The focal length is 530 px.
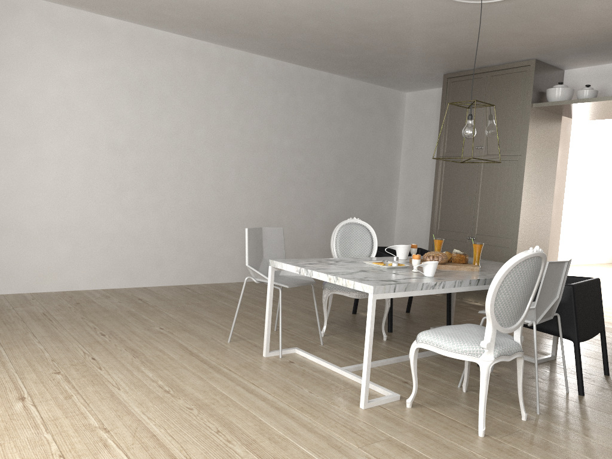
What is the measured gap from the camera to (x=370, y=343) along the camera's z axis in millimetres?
2460

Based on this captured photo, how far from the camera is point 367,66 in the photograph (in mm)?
5638

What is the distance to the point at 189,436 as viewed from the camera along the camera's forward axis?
208 cm

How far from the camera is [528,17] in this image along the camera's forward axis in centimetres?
386

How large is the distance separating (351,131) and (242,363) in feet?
13.0

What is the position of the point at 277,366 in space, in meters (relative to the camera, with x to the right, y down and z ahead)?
(-0.16, 0.77, 2.99)

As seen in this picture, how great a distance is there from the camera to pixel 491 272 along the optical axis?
3.27m

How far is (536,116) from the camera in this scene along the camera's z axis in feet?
16.4

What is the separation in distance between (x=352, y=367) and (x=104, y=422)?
1.37 meters

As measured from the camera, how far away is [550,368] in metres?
3.33

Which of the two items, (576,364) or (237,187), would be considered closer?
(576,364)

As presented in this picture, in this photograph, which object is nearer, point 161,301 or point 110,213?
point 161,301

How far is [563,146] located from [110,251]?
181 inches

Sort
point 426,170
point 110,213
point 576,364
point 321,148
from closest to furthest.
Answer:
point 576,364, point 110,213, point 321,148, point 426,170

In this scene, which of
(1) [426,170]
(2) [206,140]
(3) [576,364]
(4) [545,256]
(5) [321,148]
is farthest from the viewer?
(1) [426,170]

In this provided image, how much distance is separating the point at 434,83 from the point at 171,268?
12.1 feet

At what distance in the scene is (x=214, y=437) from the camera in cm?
209

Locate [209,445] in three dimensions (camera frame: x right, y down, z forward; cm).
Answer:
(-37, 82, 202)

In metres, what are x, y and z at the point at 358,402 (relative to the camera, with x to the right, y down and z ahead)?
(0.25, 0.83, 2.55)

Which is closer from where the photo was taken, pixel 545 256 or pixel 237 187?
pixel 545 256

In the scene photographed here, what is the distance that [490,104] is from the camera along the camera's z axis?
334 centimetres

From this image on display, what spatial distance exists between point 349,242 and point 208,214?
6.11 ft

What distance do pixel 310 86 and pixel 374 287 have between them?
395cm
